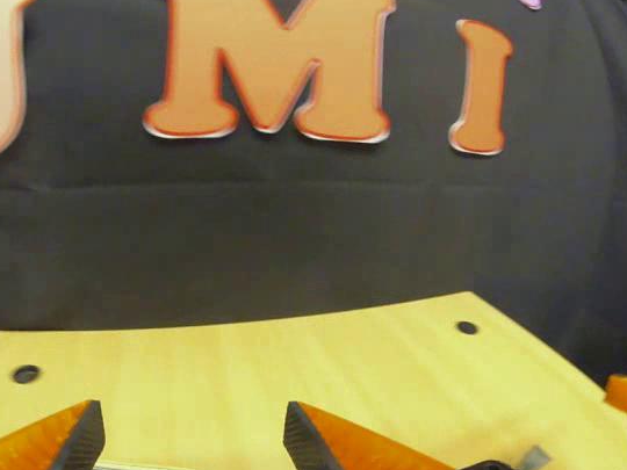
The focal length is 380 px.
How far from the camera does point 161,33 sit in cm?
38.4

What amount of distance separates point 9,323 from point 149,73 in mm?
544

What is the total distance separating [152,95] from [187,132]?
0.246 feet

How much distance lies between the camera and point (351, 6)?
444 mm

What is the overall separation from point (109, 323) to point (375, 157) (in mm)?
545

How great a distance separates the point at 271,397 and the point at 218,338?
6.73 inches

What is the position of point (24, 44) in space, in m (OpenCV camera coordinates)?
(-0.344, -0.301, 0.316)

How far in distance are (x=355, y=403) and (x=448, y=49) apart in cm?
61.0

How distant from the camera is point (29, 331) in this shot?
1.677 feet

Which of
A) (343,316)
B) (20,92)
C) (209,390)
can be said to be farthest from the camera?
(343,316)

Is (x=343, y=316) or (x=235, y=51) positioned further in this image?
(x=343, y=316)

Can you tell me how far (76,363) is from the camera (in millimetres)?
471

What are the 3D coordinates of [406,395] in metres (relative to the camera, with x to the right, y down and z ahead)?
(0.145, 0.241, 0.462)

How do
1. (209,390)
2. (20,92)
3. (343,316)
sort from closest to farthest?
(20,92)
(209,390)
(343,316)

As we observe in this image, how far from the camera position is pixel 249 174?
1.735 ft

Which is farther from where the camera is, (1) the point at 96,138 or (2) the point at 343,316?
(2) the point at 343,316

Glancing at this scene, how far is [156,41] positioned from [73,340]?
57.2cm

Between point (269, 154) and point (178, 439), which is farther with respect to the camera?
point (269, 154)

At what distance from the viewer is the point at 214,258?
0.564 m

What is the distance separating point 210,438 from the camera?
39.2 centimetres

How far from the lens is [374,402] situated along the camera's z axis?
0.445m

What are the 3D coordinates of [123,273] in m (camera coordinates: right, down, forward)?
(-0.296, 0.069, 0.526)

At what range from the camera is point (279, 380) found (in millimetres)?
503
